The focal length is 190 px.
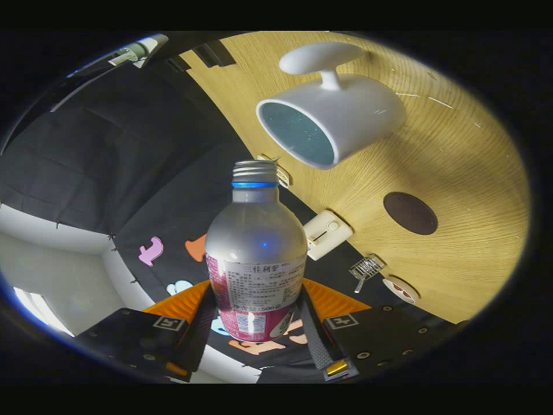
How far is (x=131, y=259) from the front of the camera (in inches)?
39.03

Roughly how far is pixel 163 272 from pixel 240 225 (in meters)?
1.18

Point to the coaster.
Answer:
(410,212)

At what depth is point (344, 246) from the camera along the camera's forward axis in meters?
0.88

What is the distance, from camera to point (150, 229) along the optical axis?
39.51 inches

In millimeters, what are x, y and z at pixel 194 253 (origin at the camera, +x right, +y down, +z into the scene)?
(-451, 296, 948)

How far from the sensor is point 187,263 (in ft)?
3.09

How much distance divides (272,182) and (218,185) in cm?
96.1

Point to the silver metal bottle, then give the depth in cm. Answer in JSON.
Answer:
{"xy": [254, 253], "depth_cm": 9.0}

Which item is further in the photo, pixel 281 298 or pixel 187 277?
pixel 187 277

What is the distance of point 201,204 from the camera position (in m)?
0.99

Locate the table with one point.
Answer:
(464,173)

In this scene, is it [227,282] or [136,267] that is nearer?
[227,282]

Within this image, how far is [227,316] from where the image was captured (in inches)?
4.13

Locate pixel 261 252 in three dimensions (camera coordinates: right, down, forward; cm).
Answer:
(-0.7, 2.5, 9.0)

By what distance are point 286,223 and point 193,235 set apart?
39.27 inches

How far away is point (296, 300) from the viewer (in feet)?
0.40

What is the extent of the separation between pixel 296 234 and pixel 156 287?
4.198 feet

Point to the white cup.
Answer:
(337, 118)

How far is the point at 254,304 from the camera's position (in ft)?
0.32
